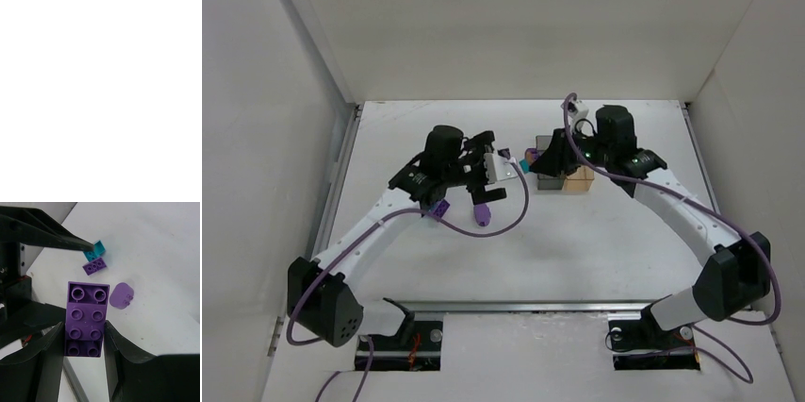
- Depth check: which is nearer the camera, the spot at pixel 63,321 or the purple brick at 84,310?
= purple brick at 84,310
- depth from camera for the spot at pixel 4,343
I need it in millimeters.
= 178
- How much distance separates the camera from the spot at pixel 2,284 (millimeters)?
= 184
